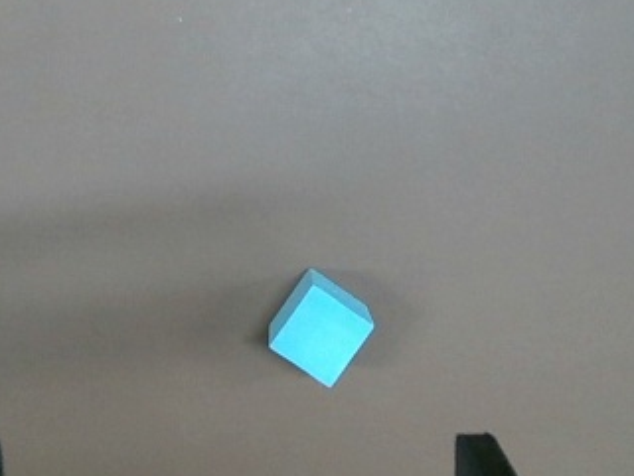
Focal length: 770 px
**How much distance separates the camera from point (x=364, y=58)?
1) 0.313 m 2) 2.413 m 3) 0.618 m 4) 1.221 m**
3

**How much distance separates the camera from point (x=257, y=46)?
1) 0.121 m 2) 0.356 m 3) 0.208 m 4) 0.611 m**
4

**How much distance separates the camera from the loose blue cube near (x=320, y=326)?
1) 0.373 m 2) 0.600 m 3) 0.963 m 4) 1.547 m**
2

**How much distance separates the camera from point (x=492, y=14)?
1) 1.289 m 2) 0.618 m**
2

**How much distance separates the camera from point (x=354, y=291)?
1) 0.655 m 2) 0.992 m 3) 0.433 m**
1

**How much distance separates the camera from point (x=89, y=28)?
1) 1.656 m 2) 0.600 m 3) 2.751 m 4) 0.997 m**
2

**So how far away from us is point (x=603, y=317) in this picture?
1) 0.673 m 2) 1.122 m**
1

